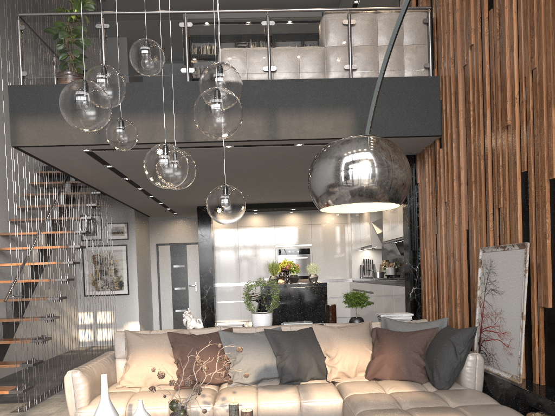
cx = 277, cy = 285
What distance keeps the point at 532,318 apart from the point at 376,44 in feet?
10.5

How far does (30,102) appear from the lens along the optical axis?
184 inches

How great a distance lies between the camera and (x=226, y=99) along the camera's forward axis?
2186 mm

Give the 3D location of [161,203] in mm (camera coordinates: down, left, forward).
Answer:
(-1492, 2109, 8645)

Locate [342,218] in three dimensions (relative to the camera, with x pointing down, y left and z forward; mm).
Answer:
(-1346, -1318, 9574)

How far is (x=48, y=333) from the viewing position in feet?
26.2

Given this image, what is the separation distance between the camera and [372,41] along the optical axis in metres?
4.87

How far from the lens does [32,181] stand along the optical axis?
760cm

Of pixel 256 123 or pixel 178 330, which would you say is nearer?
pixel 178 330

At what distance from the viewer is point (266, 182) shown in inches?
277

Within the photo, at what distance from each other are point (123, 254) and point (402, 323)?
21.6 feet

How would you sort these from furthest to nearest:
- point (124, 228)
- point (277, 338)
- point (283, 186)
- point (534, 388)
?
point (124, 228), point (283, 186), point (277, 338), point (534, 388)

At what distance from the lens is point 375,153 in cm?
135

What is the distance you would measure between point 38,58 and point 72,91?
10.7 ft

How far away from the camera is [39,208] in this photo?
7180 millimetres

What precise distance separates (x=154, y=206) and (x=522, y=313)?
7.08 meters

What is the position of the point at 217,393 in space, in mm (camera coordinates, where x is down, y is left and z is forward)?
(893, 493, 3908)

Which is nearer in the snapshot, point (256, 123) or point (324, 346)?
point (324, 346)

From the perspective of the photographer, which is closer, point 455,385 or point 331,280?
point 455,385

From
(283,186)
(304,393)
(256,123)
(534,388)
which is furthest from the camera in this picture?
(283,186)

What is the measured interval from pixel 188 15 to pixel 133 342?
6564 mm

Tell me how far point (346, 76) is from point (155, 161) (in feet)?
10.4

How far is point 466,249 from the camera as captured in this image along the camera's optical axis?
4393 mm
